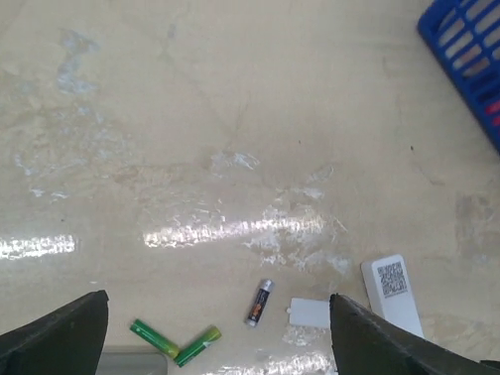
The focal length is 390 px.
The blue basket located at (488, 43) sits 39 cm from the gripper's fingertips.
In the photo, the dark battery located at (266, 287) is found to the right of the gripper.
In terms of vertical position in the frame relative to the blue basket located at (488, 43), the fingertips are further down.
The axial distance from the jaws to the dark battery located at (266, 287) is 11 cm.
